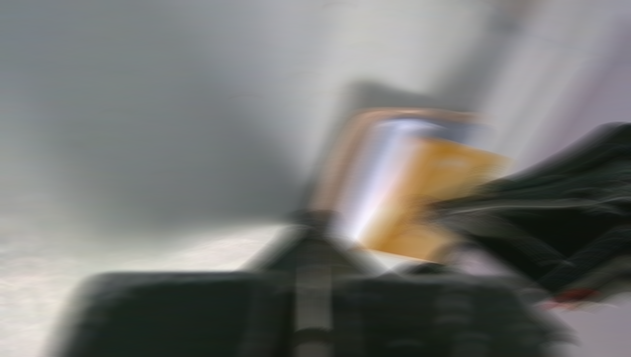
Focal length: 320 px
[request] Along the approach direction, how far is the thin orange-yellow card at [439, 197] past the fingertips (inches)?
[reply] The thin orange-yellow card at [439, 197]: 1.3 inches.
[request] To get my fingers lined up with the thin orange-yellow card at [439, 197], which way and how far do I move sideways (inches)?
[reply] Just about 2.9 inches right.
